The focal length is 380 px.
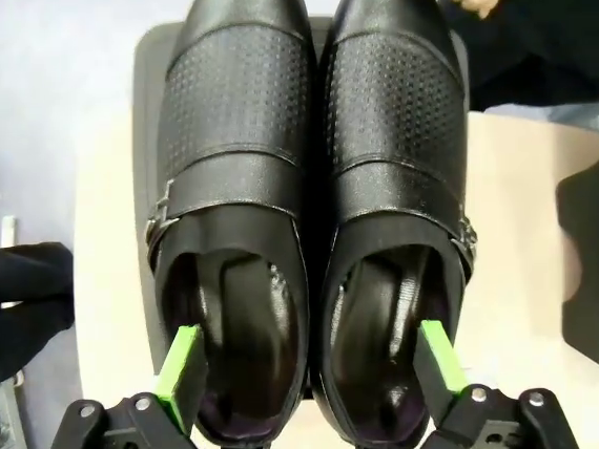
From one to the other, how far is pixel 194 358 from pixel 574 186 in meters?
0.36

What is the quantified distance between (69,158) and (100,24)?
553 mm

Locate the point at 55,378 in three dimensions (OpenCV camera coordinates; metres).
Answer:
(-0.928, 0.575, 1.150)

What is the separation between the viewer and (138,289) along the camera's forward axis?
0.31 metres

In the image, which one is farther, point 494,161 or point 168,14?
point 168,14

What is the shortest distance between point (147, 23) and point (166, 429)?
147.8 centimetres

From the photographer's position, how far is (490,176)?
33.0 cm

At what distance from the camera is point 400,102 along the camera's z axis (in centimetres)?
14.7

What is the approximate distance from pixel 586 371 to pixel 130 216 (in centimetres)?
49.4

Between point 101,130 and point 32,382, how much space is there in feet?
4.55

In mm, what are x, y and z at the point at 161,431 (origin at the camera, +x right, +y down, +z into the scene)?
(-36, 53, 84)

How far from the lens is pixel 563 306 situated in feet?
1.05

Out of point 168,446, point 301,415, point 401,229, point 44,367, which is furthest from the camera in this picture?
point 44,367

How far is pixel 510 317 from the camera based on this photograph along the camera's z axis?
1.041 ft

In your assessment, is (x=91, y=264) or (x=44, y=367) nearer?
(x=91, y=264)

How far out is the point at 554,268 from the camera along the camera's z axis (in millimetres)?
323

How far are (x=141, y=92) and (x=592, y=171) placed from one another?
37.4cm

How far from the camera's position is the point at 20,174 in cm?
115.8

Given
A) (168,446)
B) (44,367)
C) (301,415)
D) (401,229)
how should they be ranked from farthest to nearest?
(44,367)
(301,415)
(401,229)
(168,446)

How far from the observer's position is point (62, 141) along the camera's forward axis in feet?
3.83

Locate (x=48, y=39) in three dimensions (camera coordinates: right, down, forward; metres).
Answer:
(-1.048, -0.770, 1.208)

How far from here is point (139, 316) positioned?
12.23 inches

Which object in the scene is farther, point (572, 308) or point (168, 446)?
point (572, 308)
